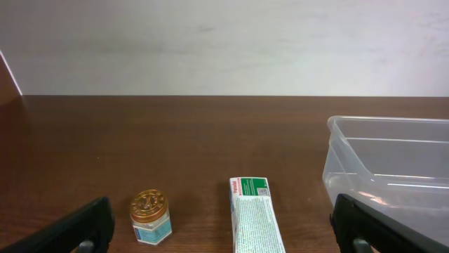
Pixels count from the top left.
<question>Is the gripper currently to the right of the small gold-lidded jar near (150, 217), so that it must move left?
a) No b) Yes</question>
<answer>b)</answer>
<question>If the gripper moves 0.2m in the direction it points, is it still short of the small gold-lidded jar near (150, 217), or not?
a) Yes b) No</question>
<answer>b)</answer>
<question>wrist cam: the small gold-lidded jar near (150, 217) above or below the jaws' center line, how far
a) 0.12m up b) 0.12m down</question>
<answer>b)</answer>
